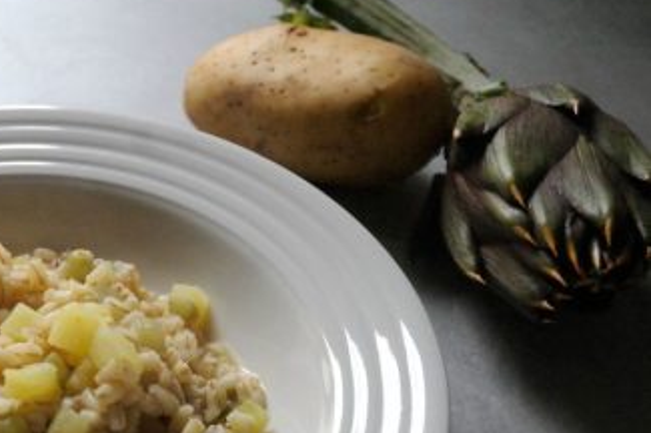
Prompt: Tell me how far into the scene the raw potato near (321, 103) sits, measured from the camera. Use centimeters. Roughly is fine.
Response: 59 cm

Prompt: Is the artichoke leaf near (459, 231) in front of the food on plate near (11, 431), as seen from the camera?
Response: no

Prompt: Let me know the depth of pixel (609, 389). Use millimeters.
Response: 551 mm

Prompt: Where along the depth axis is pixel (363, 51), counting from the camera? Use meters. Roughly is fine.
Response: 0.59 m

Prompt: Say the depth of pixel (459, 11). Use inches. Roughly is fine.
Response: 29 in

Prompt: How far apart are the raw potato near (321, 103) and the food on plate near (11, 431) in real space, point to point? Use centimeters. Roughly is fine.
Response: 18 cm

